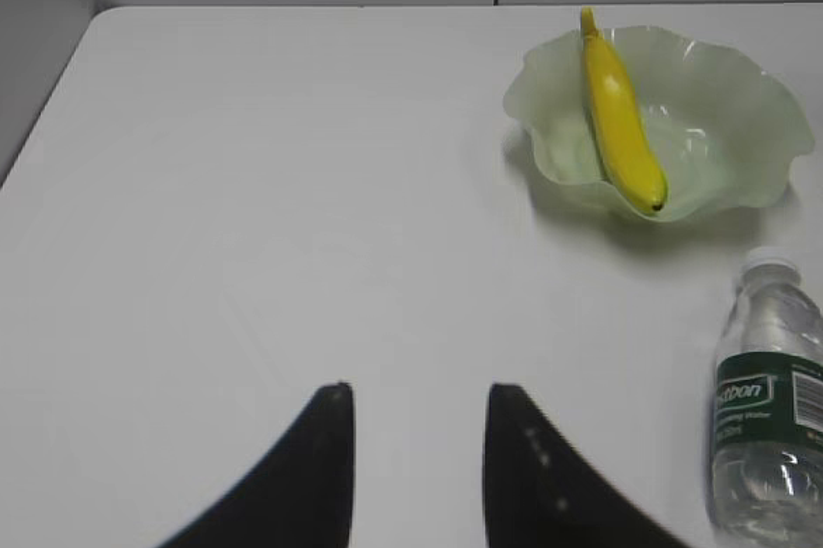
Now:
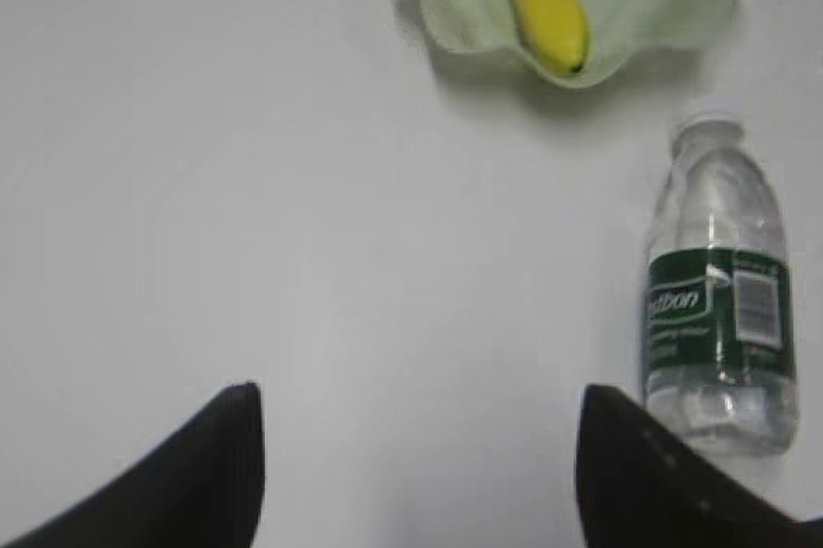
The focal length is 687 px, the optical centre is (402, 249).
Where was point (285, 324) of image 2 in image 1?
[387, 376]
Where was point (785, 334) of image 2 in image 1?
out of view
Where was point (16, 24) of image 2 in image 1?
[204, 131]
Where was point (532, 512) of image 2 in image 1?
out of view
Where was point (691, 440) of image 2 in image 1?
[753, 520]
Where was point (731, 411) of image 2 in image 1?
[790, 487]
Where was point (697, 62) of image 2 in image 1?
[758, 226]
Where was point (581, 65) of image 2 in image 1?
[660, 205]
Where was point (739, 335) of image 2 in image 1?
[798, 420]
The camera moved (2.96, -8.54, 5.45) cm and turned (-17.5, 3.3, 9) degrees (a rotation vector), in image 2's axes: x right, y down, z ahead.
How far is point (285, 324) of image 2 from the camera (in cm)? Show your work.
Match in image 1: (387, 376)
Lens distortion: small
Corrected for the turn = (387, 376) rotated by (17.5, -3.3, -9) degrees = (351, 169)
Parallax in y = 169 − 324 = -155 px
Pixels from centre = 169 − 249 = -80 px
Depth = (focal length × move down − pixels from centre × move ahead) ÷ parallax = (687 × (-8.54) − (-80) × 5.45) ÷ (-155) = (-5866.98 − (-436)) ÷ (-155) = -5430.98 ÷ (-155) = 35.0 cm
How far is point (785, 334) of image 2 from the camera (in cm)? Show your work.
Match in image 1: out of view, so can't triangulate
Estimated depth ≈ 29.1 cm
